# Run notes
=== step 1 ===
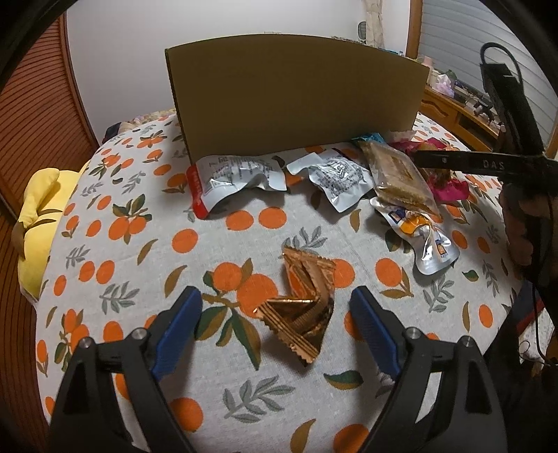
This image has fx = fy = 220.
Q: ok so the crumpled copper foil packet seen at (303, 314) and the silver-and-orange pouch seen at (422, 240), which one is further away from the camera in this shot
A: the silver-and-orange pouch
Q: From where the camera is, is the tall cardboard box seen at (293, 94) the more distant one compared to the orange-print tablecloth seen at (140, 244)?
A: yes
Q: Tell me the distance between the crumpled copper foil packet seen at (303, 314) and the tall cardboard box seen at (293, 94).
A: around 7.0 inches
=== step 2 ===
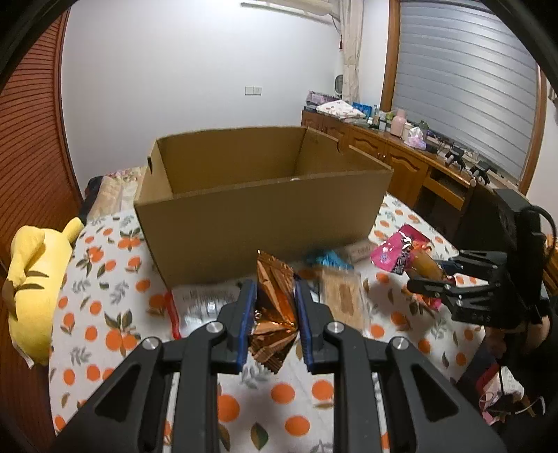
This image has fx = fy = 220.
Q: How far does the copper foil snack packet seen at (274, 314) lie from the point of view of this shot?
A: around 4.1 inches
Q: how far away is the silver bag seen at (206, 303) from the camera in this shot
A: around 7.8 inches
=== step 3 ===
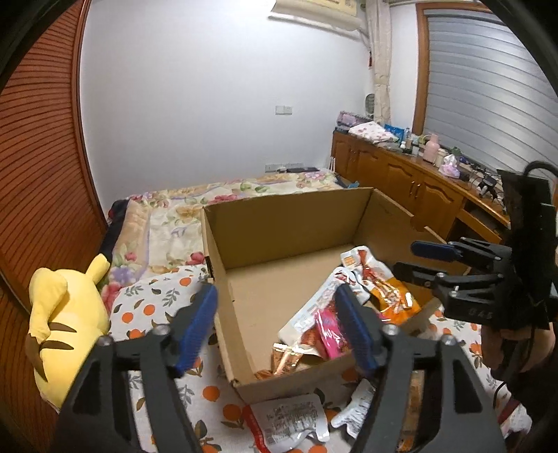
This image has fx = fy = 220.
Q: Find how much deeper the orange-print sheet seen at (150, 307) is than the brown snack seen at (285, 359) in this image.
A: around 2.2 inches
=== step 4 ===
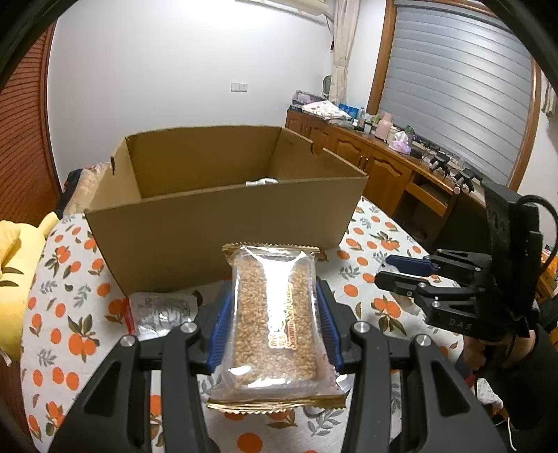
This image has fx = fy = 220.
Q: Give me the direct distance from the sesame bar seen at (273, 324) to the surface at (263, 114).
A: around 93.0 inches
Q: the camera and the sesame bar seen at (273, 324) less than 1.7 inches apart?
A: no
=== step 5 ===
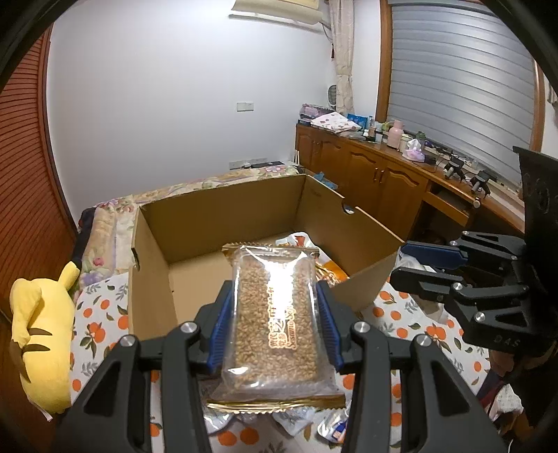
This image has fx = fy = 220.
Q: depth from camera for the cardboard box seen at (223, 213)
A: around 14.2 inches
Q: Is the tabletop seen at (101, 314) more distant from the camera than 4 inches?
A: yes
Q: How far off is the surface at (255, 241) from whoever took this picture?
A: around 16.7 inches
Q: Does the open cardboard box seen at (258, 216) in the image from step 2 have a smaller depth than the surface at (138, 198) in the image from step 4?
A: yes
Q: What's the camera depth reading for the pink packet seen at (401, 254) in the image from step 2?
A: around 8.8 inches
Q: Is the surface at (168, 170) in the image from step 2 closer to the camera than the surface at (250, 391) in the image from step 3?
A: no
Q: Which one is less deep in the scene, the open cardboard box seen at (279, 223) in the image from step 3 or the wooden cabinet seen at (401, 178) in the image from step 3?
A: the open cardboard box
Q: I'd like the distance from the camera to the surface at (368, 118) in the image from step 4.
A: around 65.2 inches
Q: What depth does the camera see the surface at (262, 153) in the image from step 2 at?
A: around 16.2 inches
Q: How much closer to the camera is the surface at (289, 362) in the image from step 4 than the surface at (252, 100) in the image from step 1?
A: 2.9 inches
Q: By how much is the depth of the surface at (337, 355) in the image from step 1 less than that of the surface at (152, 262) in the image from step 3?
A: 23.8 inches
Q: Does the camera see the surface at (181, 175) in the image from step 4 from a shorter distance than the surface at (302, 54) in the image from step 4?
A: yes
